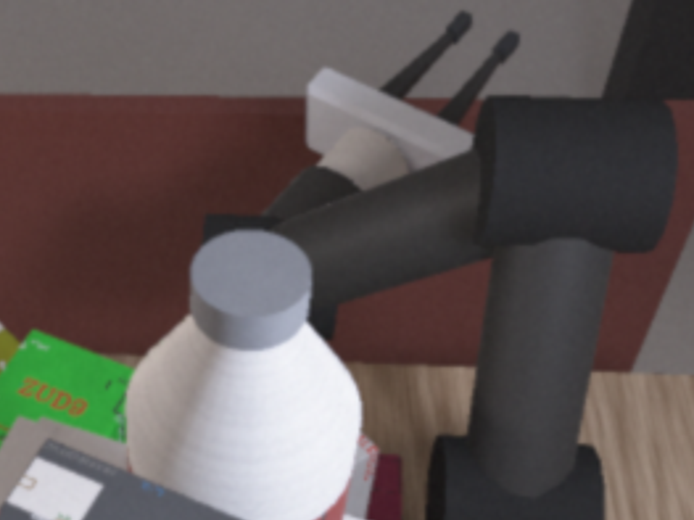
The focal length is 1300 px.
<question>Could you tell me how far apart point (307, 336) and point (3, 355) really are?
[1] 0.346 m
[2] 0.510 m</question>
<answer>2</answer>
<question>Please tell me the depth of point (381, 402) as seen from the camera.
[1] 1.850 m
[2] 0.914 m</question>
<answer>2</answer>
<question>between point (391, 304) and point (85, 457) which is further from camera
[1] point (85, 457)
[2] point (391, 304)</question>
<answer>2</answer>
<question>Depth to point (547, 516), please.
[1] 0.703 m
[2] 0.344 m</question>
<answer>1</answer>
<question>Give me the range from the camera to point (3, 355).
[1] 2.618 m
[2] 0.814 m
[3] 1.460 m</question>
<answer>2</answer>
<question>i need the depth for point (307, 336)
[1] 1.518 m
[2] 0.350 m
[3] 0.729 m</question>
<answer>2</answer>
<question>Need depth of point (186, 373) from the camera.
[1] 0.343 m
[2] 0.163 m
[3] 0.077 m</question>
<answer>1</answer>
